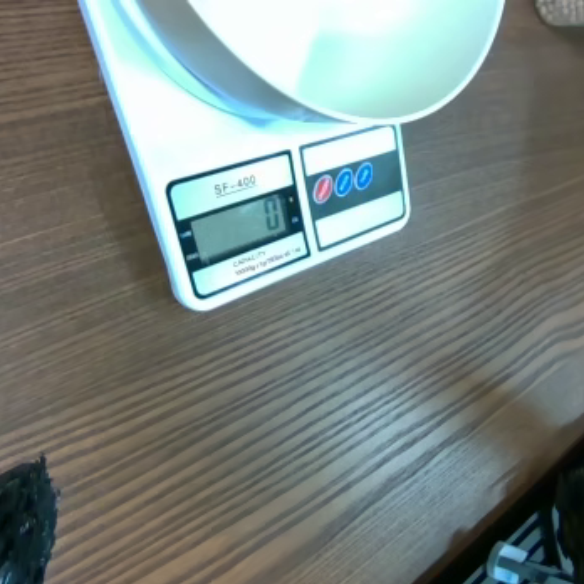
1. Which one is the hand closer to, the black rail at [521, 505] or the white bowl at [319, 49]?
the white bowl
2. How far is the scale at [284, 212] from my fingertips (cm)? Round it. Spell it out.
nineteen centimetres
